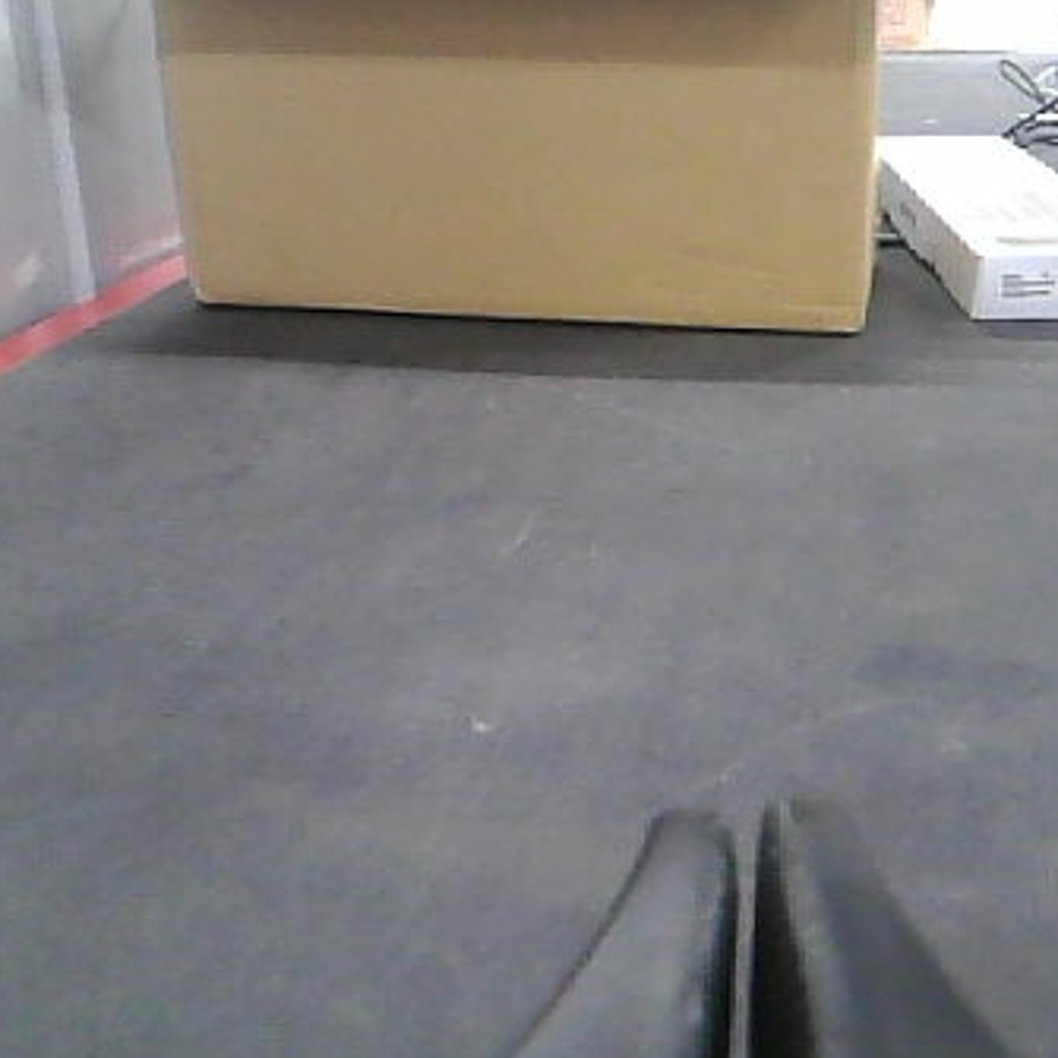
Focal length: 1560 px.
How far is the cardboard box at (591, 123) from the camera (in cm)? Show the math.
Real size ≈ 44.9 cm
Endpoints: (170, 112), (874, 132)
Size in pixels = √((874 - 170)² + (132 - 112)²) = 704 px
Depth = focal length · real size / size in pixels = 1560 · 44.9 / 704 = 99.5 cm
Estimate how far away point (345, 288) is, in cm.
103.9
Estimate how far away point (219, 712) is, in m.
0.53
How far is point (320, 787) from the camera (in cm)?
48.7
